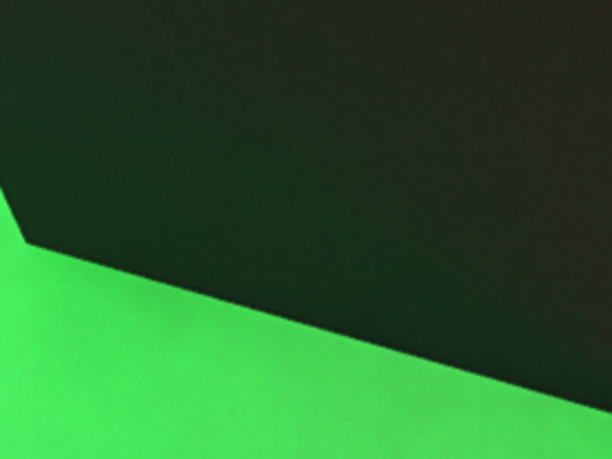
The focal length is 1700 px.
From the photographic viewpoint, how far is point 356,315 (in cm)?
62.3

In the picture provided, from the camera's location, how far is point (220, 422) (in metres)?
0.63

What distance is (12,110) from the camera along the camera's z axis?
57.5 centimetres

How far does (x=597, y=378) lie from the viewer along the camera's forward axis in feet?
1.97

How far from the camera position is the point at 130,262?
0.65m

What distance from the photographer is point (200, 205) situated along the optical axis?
0.59m

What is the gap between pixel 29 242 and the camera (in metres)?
0.67

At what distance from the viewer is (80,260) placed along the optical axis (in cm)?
66.9

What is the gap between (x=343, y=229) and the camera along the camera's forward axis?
22.37 inches
